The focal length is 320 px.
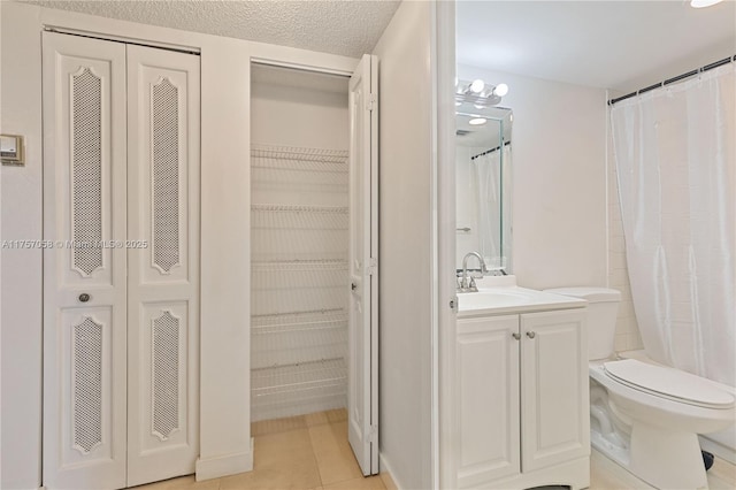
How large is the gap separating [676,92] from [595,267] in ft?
3.82

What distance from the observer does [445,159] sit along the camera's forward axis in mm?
1119

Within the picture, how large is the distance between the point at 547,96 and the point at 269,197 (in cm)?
197

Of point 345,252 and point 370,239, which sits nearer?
point 370,239

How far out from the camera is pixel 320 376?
2.20 metres

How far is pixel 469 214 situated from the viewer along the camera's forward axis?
6.63 feet

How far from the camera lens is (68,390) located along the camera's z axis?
4.66 feet

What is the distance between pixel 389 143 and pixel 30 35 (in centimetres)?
162

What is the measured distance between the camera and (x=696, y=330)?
73.9 inches

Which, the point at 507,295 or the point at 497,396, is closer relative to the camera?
the point at 497,396

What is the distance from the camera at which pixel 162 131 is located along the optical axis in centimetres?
153

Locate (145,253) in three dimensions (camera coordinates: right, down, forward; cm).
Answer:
(-107, 4, 151)

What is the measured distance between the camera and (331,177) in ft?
7.22

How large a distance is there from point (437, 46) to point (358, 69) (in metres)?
0.65

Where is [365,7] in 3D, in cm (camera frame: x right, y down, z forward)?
(-1, -104, 138)

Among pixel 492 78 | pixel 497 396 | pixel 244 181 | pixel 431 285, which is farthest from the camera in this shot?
pixel 492 78

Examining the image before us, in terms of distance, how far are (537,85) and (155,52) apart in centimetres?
221

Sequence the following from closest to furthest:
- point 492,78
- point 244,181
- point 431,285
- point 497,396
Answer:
point 431,285, point 497,396, point 244,181, point 492,78

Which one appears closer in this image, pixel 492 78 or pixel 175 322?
pixel 175 322

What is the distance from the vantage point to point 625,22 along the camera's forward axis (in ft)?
5.22

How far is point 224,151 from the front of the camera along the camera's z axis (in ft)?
5.17

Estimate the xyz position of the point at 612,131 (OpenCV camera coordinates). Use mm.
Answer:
(1737, -805, 2246)

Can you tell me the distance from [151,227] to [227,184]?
405mm
